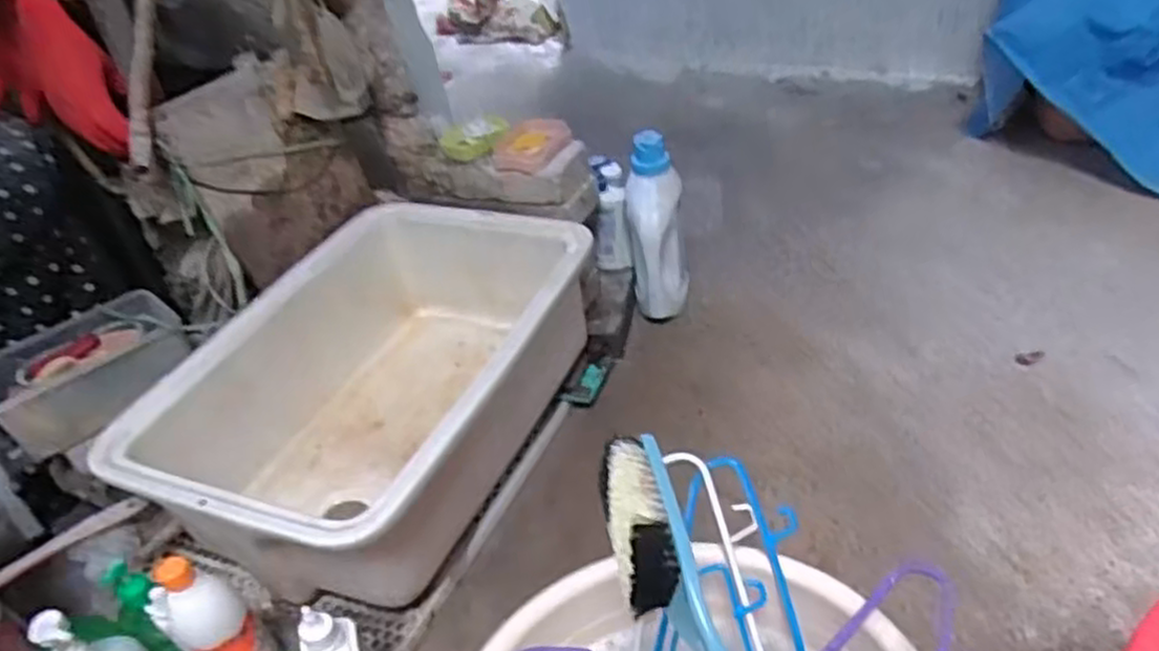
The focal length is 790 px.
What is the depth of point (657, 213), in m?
1.223
